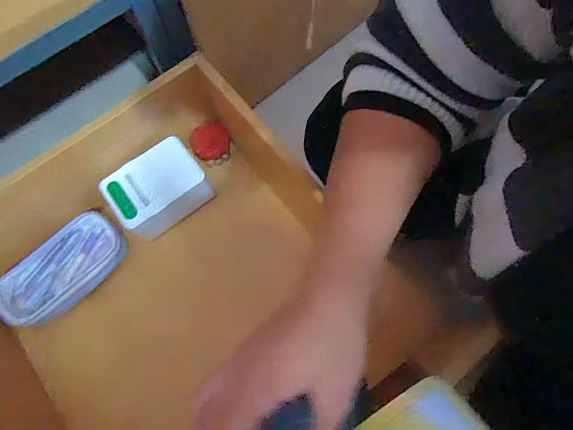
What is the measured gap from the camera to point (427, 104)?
0.890 ft

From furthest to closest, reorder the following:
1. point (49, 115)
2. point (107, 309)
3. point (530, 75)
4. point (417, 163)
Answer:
point (49, 115) > point (107, 309) > point (417, 163) > point (530, 75)

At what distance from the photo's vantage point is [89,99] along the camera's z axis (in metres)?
0.776

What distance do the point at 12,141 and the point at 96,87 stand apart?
206 mm

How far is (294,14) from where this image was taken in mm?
665

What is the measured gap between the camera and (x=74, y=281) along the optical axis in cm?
57.9

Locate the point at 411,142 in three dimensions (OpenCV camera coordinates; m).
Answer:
(0.093, -0.054, 0.268)

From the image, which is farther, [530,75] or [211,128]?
[211,128]

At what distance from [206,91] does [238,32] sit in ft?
0.368

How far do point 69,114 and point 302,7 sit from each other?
542 mm

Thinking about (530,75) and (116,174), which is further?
(116,174)

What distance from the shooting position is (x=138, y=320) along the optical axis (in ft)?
2.169

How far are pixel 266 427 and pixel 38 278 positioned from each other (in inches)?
22.05

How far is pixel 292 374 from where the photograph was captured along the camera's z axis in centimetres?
23.6

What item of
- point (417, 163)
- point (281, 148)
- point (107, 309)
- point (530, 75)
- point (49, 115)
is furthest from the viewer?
point (49, 115)

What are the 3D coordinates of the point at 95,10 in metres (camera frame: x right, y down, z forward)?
(-0.229, -0.243, 0.419)

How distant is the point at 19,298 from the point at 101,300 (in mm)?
121

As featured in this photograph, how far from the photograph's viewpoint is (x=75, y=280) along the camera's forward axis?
22.79 inches

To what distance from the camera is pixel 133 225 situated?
56.5cm

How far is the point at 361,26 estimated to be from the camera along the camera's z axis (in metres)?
0.782

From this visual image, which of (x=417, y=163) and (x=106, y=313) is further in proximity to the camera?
(x=106, y=313)

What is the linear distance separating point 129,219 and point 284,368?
42.2cm

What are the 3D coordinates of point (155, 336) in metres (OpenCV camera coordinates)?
(-0.249, 0.229, 0.668)
